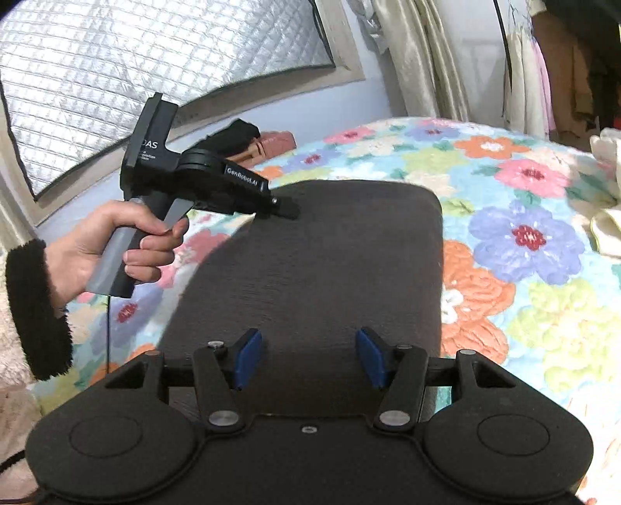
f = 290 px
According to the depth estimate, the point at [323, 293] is 23 centimetres from the camera.
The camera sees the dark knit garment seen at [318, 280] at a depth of 24 centimetres.
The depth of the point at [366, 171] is 56 centimetres.
